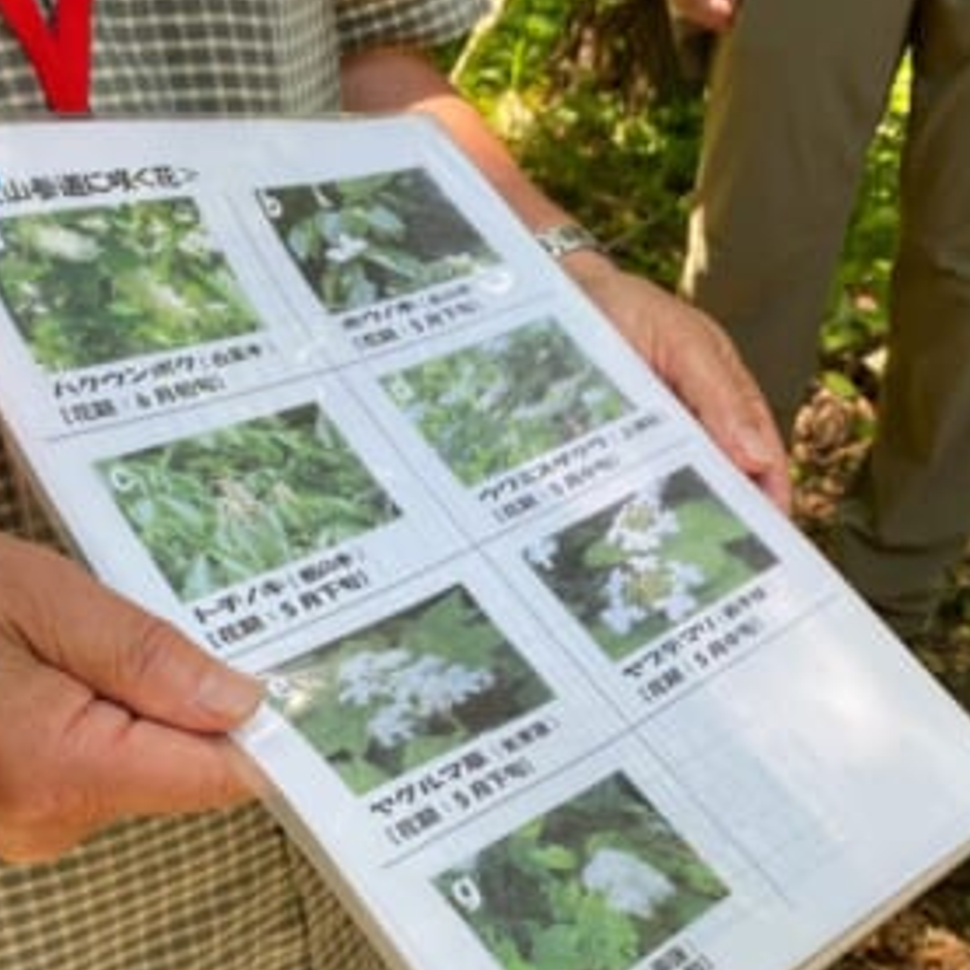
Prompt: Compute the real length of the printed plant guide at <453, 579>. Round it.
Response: Probably 11 inches.

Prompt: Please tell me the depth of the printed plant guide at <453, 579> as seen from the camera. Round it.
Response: Approximately 25 inches.

